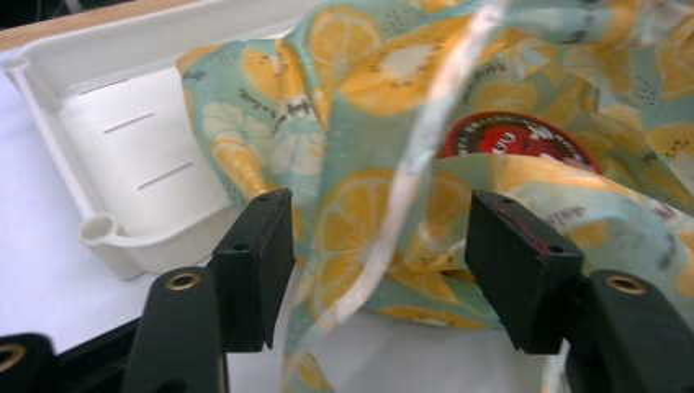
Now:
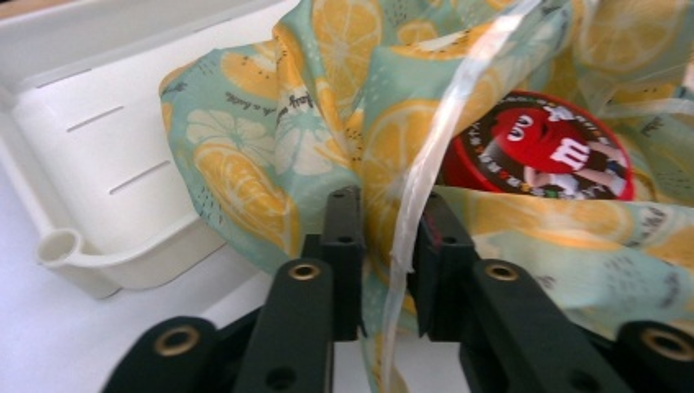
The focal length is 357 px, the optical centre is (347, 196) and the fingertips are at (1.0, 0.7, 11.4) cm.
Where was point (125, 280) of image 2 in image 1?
[149, 264]
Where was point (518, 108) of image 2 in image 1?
[503, 126]
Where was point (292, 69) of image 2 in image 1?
[293, 80]
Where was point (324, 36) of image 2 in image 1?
[325, 54]
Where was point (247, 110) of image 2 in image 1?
[257, 110]
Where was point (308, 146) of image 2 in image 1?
[304, 149]
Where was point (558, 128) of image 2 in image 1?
[538, 145]
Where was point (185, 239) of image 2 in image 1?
[204, 230]
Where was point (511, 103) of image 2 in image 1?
[498, 122]
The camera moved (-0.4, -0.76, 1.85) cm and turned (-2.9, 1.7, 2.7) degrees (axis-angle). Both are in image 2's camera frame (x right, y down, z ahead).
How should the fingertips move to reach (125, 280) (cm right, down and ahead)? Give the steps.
Match in image 1: (149, 264)
Lens distortion: small
Without the rotation = (149, 264) rotated by (2.9, -1.7, -2.7) degrees = (140, 256)
Parallax in y = 256 - 280 = -24 px
Pixels from centre = 256 - 196 = 60 px
Depth = (focal length · move down - pixels from centre · move ahead) / parallax = (357 · (-0.76) - 60 · 1.85) / (-24) = (-271.32 - 111) / (-24) = -382.32 / (-24) = 15.9 cm
Right of the camera = (x - centre x) · depth / focal length = (125 - 347) · 15.9 / 357 = -9.9 cm
Down from the camera = (y - centre y) · depth / focal length = (280 - 196) · 15.9 / 357 = 3.7 cm
From the fingertips = (right, down, depth) - fingertips = (-9.9, 3.7, 15.9) - (1.0, 0.7, 11.4) = (-10.9, 3.0, 4.5) cm
Would closing now pinch that exact spot? no
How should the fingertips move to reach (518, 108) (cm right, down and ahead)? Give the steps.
Match in image 1: (503, 126)
Lens distortion: small
Without the rotation = (503, 126) rotated by (2.9, -1.7, -2.7) degrees = (488, 101)
Parallax in x = 488 - 518 = -30 px
Pixels from centre = 488 - 347 = 141 px
Depth = (focal length · move right - pixels from centre · move ahead) / parallax = (357 · (-0.4) - 141 · 1.85) / (-30) = (-142.8 - 260.85) / (-30) = -403.65 / (-30) = 13.5 cm
Right of the camera = (x - centre x) · depth / focal length = (518 - 347) · 13.5 / 357 = 6.5 cm
Down from the camera = (y - centre y) · depth / focal length = (108 - 196) · 13.5 / 357 = -3.3 cm
From the fingertips = (right, down, depth) - fingertips = (6.5, -3.3, 13.5) - (1.0, 0.7, 11.4) = (5.5, -4.0, 2.1) cm
Would closing now pinch that exact spot? no
